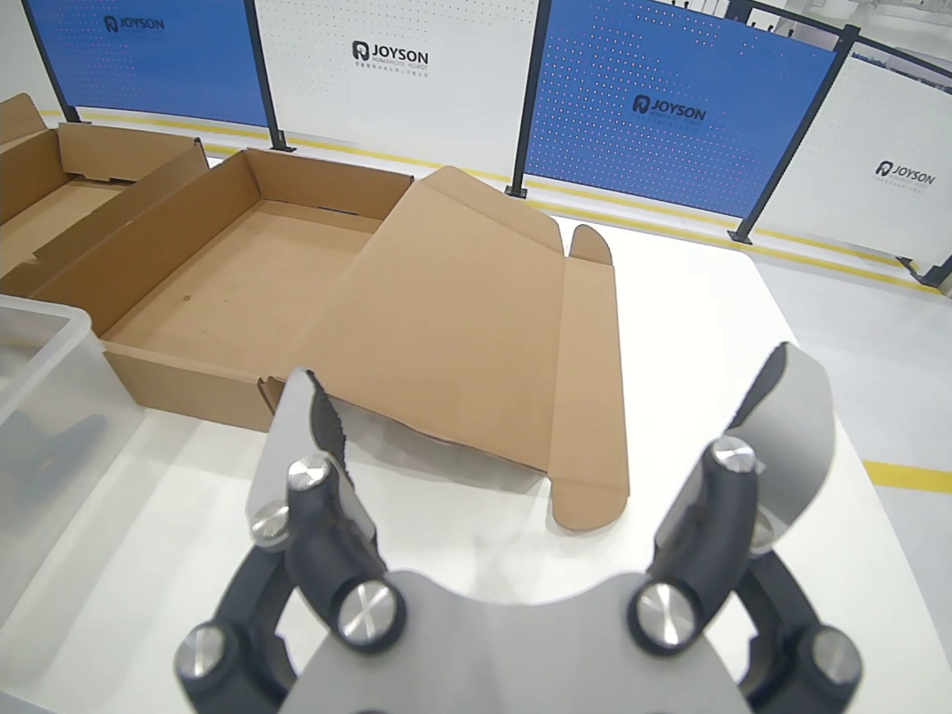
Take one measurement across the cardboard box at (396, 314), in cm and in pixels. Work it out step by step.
Physical size ≈ 48.6 cm
Endpoints: (114, 233), (621, 380)
Size in pixels = √((621 − 114)² + (380 − 233)²) = 528 px
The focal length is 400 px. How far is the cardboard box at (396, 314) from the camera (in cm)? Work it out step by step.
Depth = focal length × physical size ÷ size in pixels = 400 × 48.6 ÷ 528 = 36.8 cm
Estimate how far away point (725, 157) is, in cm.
223.1
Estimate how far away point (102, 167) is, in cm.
45.8
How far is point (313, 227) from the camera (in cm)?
47.1
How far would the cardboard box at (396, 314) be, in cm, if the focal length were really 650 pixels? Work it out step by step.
Depth = focal length × physical size ÷ size in pixels = 650 × 48.6 ÷ 528 = 59.8 cm
